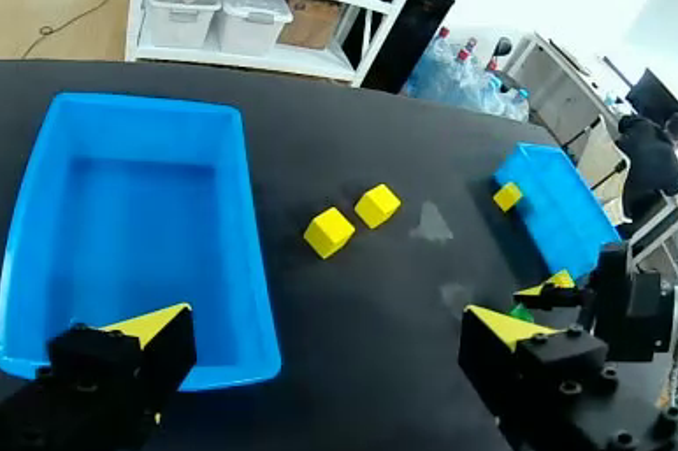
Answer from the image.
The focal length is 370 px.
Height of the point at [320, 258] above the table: 0 inches
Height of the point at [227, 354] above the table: 0 inches
